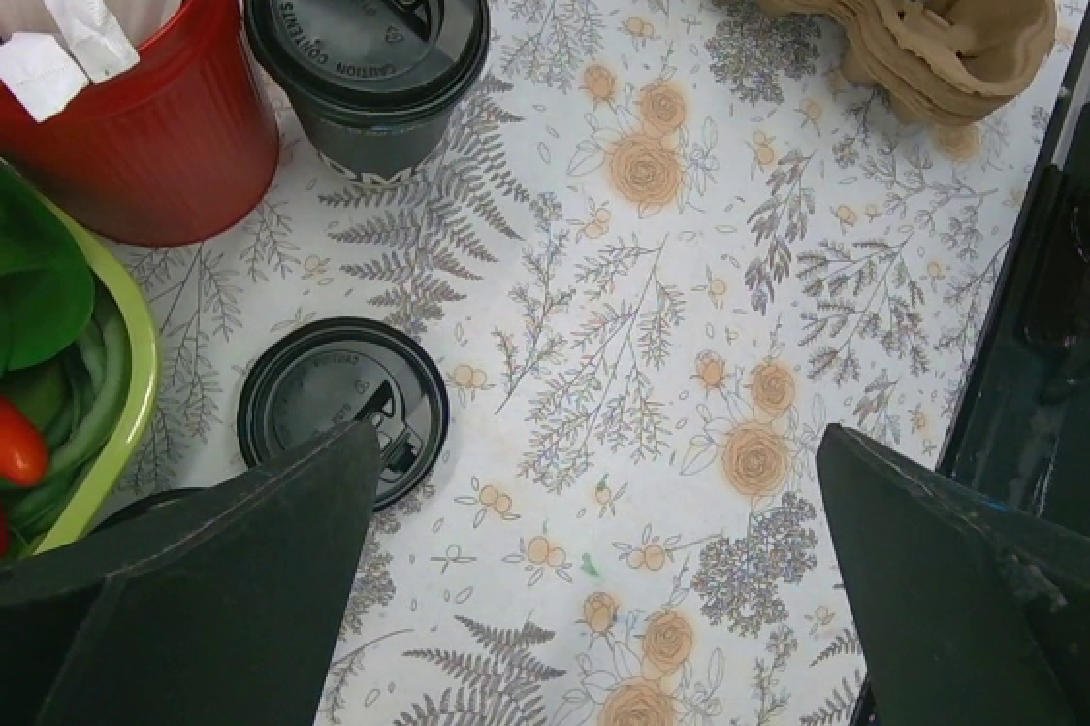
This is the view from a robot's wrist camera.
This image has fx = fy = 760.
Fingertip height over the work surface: 238 mm.
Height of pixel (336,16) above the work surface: 115 mm.
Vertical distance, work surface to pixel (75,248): 84 mm.
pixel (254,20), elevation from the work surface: 112 mm.
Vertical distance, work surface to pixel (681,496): 0 mm.
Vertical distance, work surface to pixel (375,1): 115 mm.
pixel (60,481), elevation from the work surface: 53 mm.
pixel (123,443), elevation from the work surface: 79 mm.
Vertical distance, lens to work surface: 383 mm.
